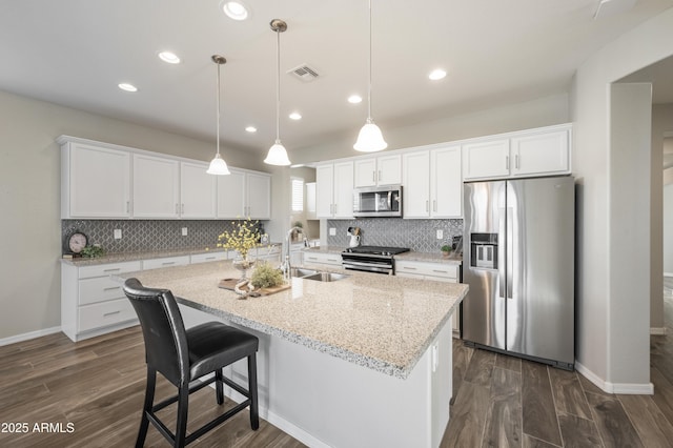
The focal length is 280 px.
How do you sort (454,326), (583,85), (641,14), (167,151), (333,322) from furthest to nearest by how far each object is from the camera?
(167,151), (454,326), (583,85), (641,14), (333,322)

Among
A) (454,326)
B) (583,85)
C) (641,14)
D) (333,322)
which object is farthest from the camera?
(454,326)

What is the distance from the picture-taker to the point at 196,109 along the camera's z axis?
11.4ft

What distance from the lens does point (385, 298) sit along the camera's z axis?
1668 millimetres

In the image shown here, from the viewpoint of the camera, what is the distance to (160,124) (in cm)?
403

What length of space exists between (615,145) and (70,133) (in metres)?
5.68

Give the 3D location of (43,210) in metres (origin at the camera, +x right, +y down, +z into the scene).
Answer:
(-3.47, -0.16, 3.29)

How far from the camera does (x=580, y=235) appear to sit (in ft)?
8.33

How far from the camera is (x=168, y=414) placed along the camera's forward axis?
6.47 ft

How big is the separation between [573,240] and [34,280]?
5.72 meters

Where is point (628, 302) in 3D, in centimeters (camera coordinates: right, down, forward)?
(227, 61, 217)

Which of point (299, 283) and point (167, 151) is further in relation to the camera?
point (167, 151)

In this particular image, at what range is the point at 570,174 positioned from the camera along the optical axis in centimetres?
283

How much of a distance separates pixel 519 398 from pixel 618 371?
32.7 inches

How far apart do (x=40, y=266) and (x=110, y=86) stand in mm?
2278

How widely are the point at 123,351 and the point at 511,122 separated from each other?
5.11 m

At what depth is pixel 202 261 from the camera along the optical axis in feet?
13.9

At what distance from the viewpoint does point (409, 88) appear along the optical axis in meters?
2.93

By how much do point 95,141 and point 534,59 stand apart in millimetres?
4775

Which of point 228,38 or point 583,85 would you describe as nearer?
point 228,38

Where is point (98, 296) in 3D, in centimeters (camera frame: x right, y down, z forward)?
(-281, 85, 329)

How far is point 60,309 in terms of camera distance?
11.3ft

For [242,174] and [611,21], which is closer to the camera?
[611,21]
